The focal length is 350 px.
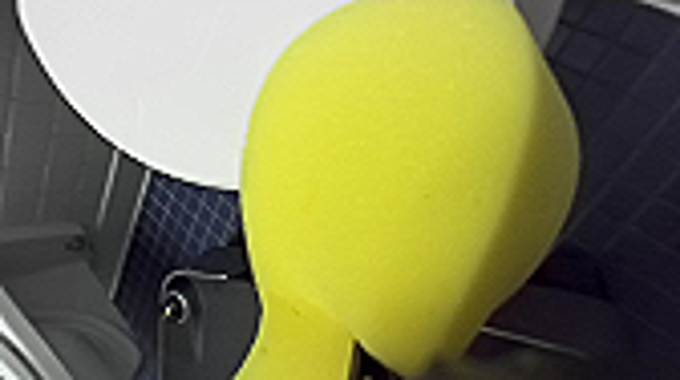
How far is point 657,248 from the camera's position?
19.89 inches

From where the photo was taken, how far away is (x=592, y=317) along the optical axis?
37.4 cm

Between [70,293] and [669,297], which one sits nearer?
[669,297]

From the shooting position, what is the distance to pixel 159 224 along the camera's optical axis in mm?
1020

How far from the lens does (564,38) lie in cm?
53.3

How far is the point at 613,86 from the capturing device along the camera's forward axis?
0.51 meters

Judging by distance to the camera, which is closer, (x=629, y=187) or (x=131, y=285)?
(x=629, y=187)

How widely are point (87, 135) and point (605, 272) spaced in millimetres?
1080

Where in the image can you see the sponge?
(406, 183)

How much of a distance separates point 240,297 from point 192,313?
0.361 feet

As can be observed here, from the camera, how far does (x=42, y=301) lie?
842 millimetres

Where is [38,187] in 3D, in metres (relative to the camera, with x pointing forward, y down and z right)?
(0.822, -0.012, -0.683)

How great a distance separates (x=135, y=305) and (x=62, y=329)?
0.32m

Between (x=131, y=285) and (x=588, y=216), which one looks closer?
(x=588, y=216)

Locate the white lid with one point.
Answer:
(151, 82)

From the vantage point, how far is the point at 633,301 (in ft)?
1.72

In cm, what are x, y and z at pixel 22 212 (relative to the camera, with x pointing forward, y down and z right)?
(82.5, 4.5, -72.4)

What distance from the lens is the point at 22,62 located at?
2.220ft

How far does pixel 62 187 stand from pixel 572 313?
1.05 metres
